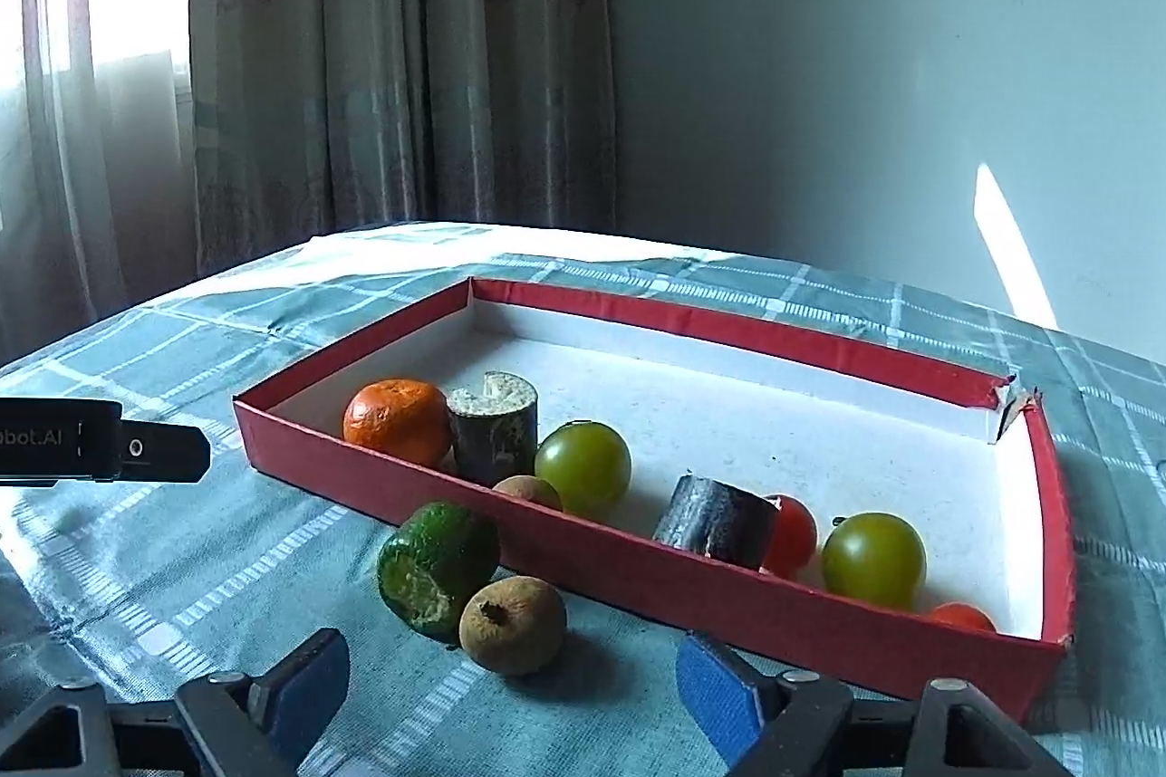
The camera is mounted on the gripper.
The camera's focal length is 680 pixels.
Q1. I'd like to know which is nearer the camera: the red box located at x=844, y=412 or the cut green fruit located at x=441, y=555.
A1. The cut green fruit

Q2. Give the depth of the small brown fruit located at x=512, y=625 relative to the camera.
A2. Approx. 17.4 cm

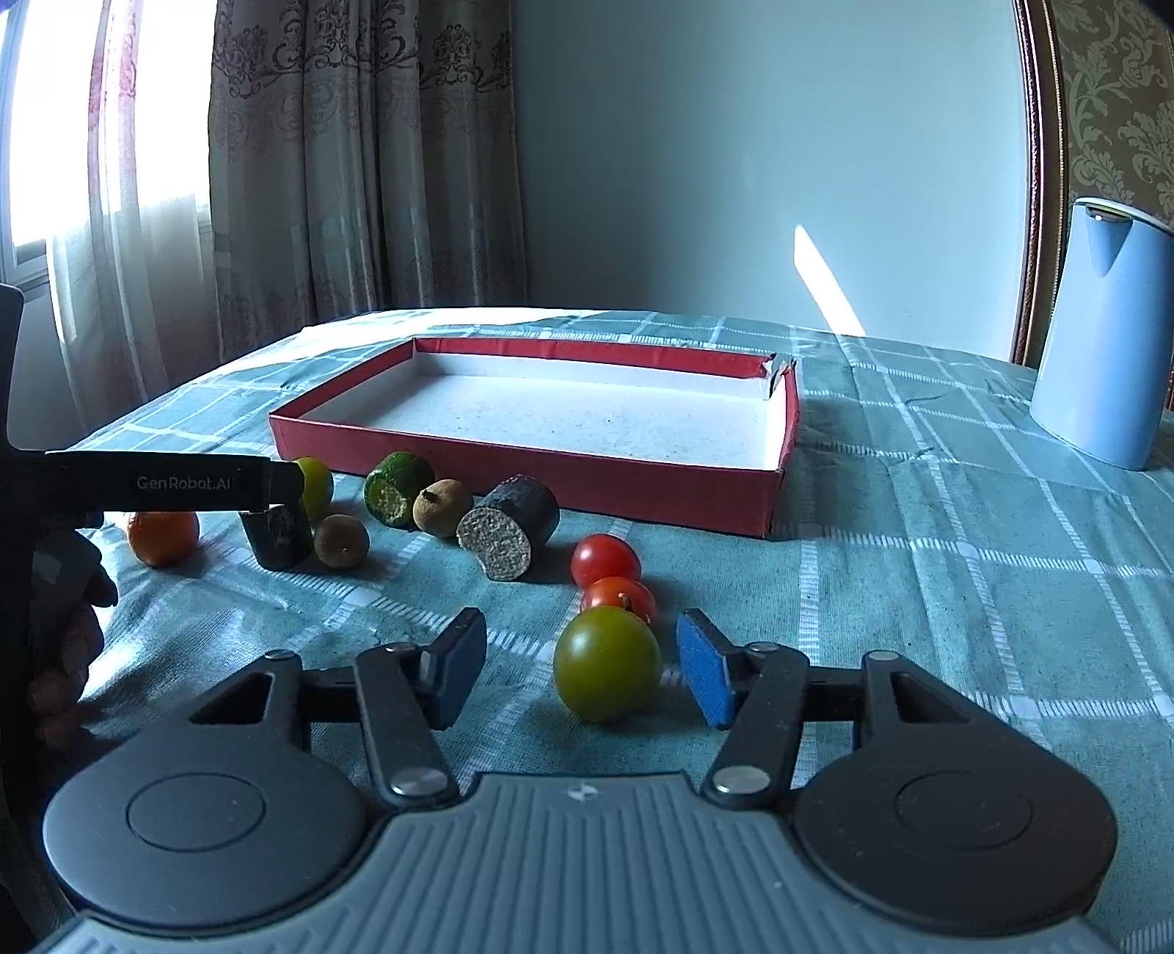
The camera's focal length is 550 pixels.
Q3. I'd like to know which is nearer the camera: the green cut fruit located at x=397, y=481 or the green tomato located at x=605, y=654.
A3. The green tomato

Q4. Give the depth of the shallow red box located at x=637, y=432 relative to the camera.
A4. Approx. 35.7 cm

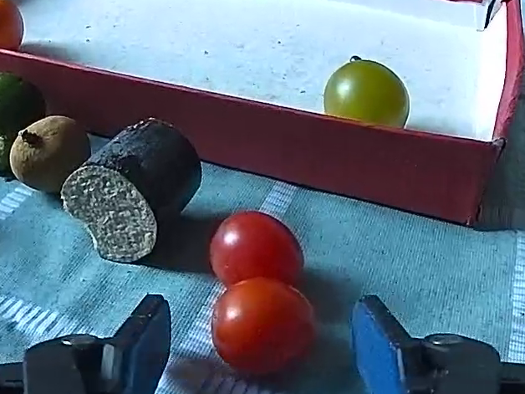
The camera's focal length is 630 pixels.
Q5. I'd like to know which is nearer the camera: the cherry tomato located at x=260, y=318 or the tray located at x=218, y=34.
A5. The cherry tomato

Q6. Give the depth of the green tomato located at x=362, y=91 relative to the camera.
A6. Approx. 23.0 cm

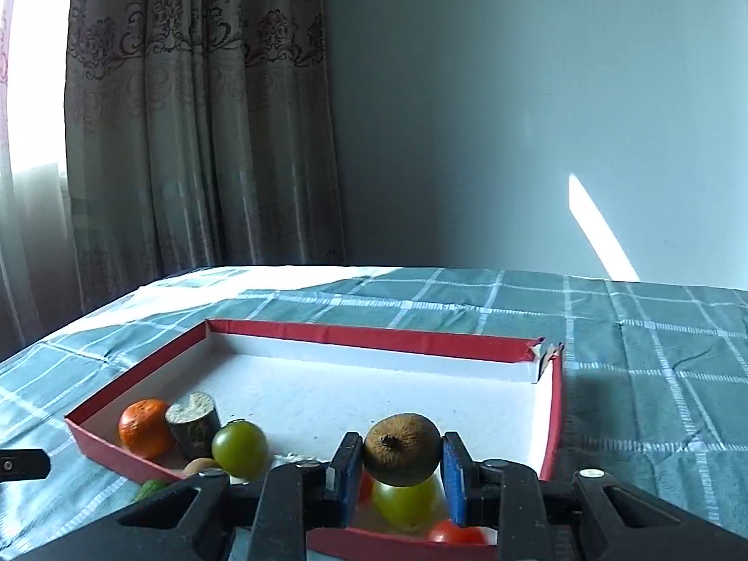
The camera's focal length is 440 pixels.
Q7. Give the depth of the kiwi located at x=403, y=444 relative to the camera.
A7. Approx. 11.9 cm

